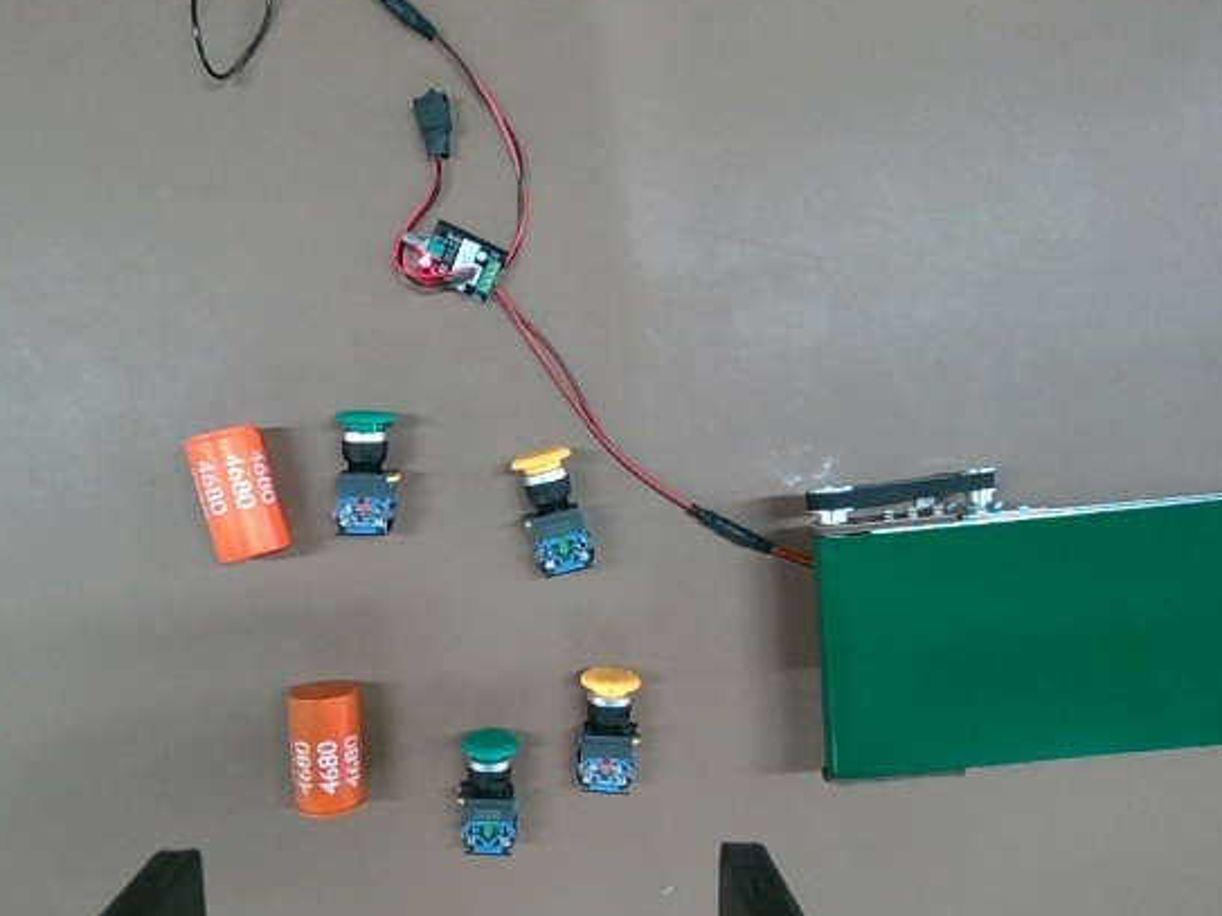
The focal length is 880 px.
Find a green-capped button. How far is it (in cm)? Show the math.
Location: (487, 746)
Opposite edges: (462, 744), (518, 744)
Apparent size = 518 - 462 = 56 px
Real size ≈ 3.7 cm
Depth = focal length × real size / apparent size = 880 × 3.7 / 56 = 58.1 cm
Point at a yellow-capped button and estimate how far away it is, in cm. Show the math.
Location: (608, 683)
Opposite edges: (581, 683), (640, 683)
Apparent size = 640 - 581 = 59 px
Real size ≈ 3.8 cm
Depth = focal length × real size / apparent size = 880 × 3.8 / 59 = 56.7 cm
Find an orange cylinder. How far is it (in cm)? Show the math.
Location: (232, 476)
Opposite edges: (219, 430), (255, 555)
Apparent size = √((255 - 219)² + (555 - 430)²) = 130 px
Real size ≈ 8.0 cm
Depth = focal length × real size / apparent size = 880 × 8.0 / 130 = 54.2 cm
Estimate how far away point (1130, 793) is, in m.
0.589
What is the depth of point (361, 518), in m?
0.554
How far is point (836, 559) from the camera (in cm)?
50.8
